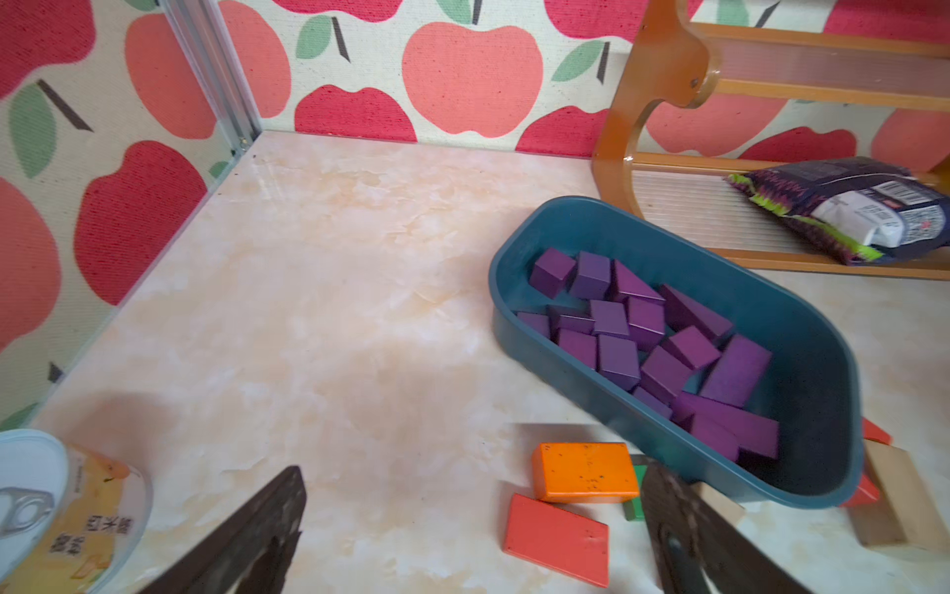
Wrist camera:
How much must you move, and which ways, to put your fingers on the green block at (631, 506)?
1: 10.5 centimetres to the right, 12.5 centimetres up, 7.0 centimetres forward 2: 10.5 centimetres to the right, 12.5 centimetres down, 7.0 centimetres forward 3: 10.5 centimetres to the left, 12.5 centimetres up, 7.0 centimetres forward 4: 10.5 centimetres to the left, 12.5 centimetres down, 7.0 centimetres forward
2
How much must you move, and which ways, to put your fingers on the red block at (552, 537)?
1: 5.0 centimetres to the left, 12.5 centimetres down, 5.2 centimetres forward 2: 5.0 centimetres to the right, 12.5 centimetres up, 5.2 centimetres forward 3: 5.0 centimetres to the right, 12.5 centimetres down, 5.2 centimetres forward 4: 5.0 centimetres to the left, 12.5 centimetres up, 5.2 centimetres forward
3
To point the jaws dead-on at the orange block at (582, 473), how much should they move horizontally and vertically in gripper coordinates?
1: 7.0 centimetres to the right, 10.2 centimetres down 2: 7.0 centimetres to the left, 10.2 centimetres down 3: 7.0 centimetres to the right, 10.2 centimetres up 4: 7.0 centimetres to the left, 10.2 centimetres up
1
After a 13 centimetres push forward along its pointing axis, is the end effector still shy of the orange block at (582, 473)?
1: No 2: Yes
1
